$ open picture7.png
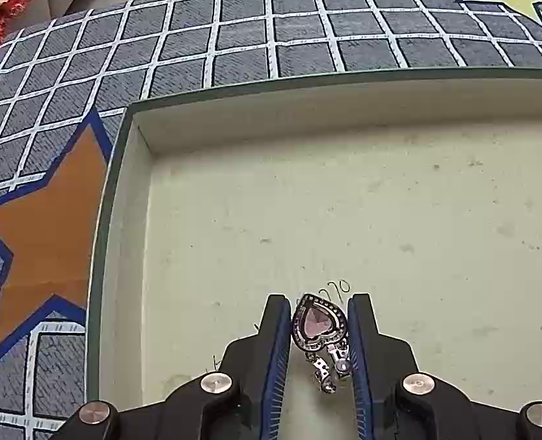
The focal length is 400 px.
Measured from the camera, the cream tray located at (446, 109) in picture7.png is eighteen centimetres away.
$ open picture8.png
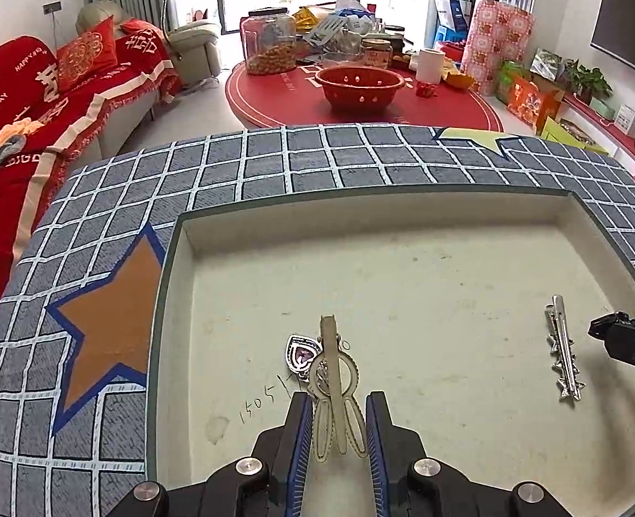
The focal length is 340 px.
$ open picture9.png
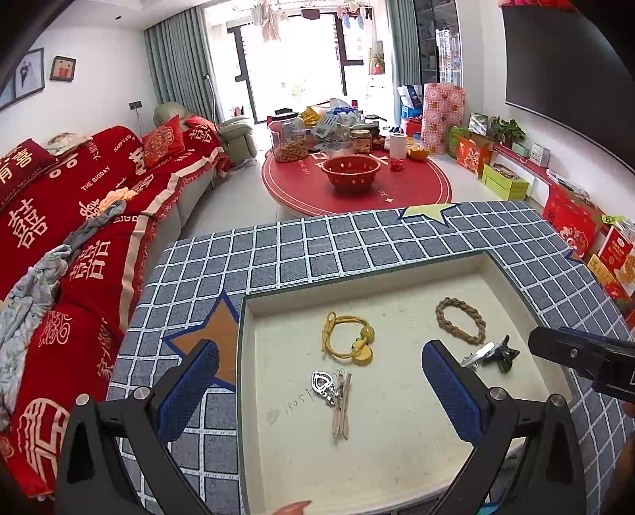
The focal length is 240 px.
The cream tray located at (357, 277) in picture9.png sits twenty-five centimetres from the camera.
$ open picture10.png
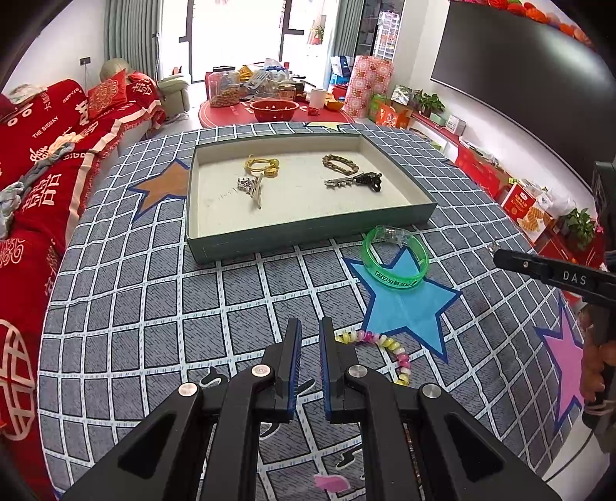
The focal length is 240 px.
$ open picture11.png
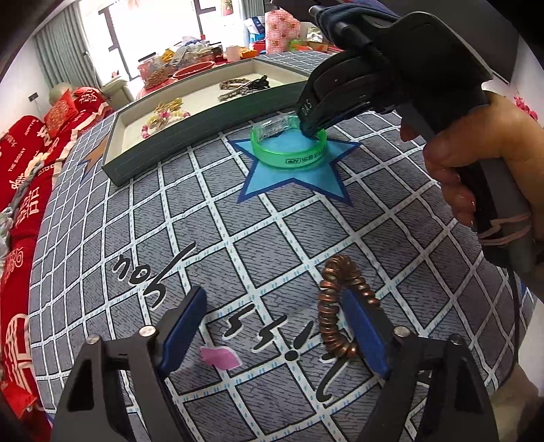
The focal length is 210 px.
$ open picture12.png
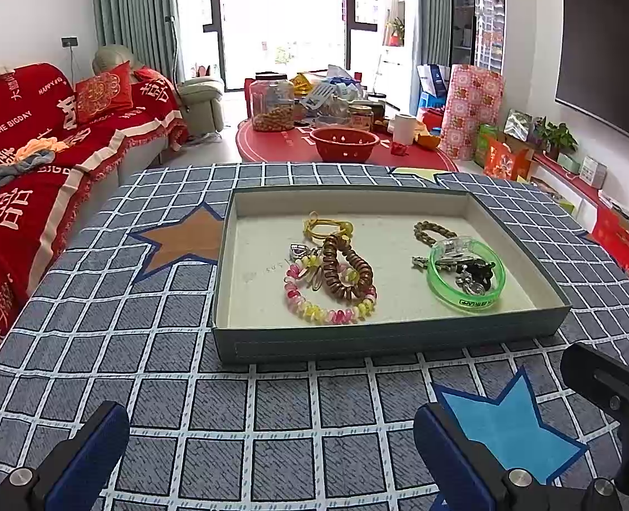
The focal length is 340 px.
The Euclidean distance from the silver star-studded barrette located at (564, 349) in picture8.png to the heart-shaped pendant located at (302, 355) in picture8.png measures fifteen centimetres.
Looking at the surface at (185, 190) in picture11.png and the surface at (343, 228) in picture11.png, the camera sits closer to the surface at (343, 228) in picture11.png.
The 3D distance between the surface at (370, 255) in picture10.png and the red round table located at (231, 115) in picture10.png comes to ninety-five centimetres.
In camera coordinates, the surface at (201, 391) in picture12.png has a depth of twenty centimetres.
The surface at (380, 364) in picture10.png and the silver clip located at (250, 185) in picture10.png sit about twenty-five centimetres from each other.
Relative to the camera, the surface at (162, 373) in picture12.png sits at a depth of twenty centimetres.
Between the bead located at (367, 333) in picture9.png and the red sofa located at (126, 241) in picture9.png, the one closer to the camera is the bead.
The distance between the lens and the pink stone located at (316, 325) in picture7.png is thirteen centimetres.
